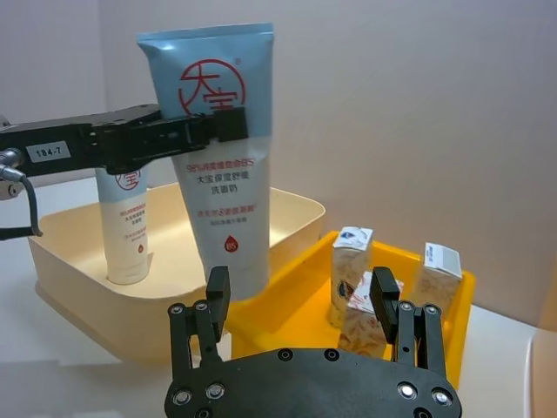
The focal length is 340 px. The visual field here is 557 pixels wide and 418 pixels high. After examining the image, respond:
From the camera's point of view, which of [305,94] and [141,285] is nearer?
[141,285]

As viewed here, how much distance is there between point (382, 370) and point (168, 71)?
0.588 feet

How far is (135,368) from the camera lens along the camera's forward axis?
31.0 centimetres

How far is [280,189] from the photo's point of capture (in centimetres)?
59.1

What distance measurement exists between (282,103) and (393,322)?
45.7 centimetres

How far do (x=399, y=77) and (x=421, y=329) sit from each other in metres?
0.385

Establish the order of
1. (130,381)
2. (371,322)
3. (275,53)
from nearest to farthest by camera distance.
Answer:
(371,322)
(130,381)
(275,53)

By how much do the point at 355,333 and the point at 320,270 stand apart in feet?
0.594

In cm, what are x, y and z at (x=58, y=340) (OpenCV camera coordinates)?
(-21.9, 13.0, 33.5)

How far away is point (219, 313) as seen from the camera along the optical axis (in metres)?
0.151

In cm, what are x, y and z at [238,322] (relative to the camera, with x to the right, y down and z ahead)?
(-3.3, 9.0, 27.2)

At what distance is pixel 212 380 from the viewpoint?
0.112 metres

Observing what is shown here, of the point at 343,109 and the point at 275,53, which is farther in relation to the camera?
the point at 275,53

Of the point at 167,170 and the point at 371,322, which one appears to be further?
the point at 167,170

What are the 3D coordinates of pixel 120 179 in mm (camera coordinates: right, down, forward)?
(-180, -33, 385)

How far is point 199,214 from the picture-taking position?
220 mm

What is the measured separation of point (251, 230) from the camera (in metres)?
0.227

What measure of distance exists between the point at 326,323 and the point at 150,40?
325 mm

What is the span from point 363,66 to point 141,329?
41.4cm

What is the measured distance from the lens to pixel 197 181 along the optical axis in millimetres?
211

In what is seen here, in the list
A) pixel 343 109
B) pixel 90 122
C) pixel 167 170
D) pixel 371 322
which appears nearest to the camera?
pixel 90 122

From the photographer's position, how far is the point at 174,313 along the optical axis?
5.70 inches

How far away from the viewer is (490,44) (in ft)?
1.252
